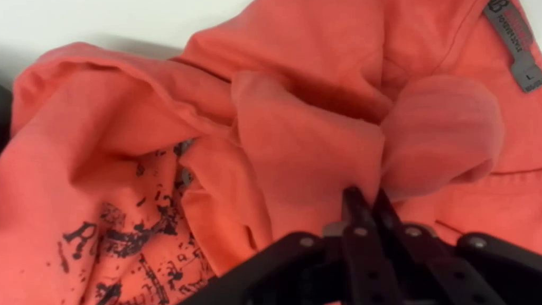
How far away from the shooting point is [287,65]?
0.632 ft

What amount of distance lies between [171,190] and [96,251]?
0.050 metres

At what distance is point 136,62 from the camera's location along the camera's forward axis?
19.3 centimetres

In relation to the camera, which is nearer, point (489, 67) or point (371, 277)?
point (371, 277)

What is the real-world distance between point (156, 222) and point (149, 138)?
48 mm

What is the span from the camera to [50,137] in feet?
0.640

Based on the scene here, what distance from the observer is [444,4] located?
0.201 meters

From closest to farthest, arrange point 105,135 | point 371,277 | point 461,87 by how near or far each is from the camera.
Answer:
point 371,277
point 461,87
point 105,135

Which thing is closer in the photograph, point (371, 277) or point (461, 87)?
point (371, 277)

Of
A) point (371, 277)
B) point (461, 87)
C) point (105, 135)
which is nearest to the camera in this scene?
point (371, 277)

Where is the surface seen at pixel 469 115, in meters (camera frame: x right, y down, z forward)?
(0.089, -0.017, 0.170)

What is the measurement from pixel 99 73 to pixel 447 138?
16.6cm

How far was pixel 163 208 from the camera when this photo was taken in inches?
8.81

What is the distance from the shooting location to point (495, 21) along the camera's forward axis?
0.652 ft

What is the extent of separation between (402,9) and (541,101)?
3.63 inches

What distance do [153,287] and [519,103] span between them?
8.95 inches

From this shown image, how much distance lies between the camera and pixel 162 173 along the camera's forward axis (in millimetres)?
224

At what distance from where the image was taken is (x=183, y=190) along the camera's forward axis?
23.0cm

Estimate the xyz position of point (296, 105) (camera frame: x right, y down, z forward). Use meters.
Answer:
(0.011, -0.020, 0.165)

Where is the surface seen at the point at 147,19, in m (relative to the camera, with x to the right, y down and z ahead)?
(-0.075, -0.081, 0.244)

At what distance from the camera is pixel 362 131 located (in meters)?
0.156

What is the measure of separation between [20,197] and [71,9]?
0.121 m
